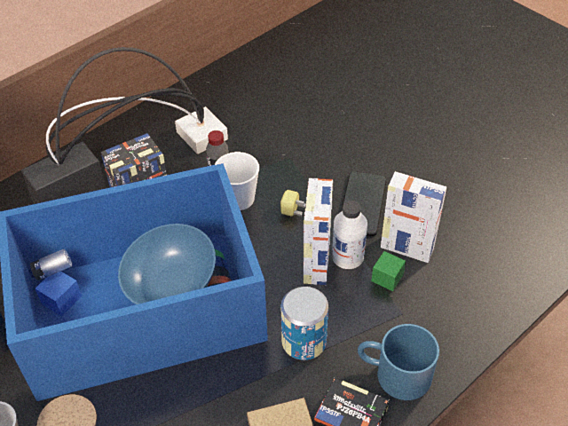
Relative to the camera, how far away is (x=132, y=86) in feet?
5.506

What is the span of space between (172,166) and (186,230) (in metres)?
0.289

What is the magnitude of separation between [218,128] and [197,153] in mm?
68

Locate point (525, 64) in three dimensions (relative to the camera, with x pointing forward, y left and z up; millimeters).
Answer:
(1791, -547, 336)

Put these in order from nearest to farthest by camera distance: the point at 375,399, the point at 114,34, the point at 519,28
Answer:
1. the point at 375,399
2. the point at 114,34
3. the point at 519,28

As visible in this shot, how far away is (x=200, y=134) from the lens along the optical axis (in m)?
1.604

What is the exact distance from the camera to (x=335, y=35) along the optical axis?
1.872 meters

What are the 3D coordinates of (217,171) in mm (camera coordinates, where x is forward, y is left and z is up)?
(1351, 113, 70)

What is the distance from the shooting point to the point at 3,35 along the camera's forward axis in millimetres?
3048

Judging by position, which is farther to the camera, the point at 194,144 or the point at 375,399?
the point at 194,144

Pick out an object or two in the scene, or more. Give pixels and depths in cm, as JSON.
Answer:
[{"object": "box", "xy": [412, 216], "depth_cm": 135.5}, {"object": "charger", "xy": [291, 203], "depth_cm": 147.1}]

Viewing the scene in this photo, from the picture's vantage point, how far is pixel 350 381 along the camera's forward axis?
4.173 ft

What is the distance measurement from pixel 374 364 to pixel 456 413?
0.821 m

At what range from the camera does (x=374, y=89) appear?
5.714 feet

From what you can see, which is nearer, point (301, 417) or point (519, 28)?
point (301, 417)

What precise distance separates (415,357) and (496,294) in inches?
7.88

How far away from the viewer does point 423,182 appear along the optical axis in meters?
1.327

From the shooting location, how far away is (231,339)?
4.222 feet
